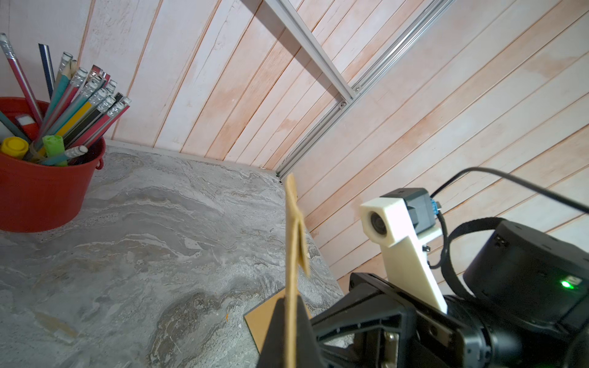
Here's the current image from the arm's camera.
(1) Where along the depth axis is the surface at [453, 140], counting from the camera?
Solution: Approximately 57.8 cm.
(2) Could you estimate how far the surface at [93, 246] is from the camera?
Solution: Approximately 28.4 cm.
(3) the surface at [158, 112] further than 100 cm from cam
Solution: No.
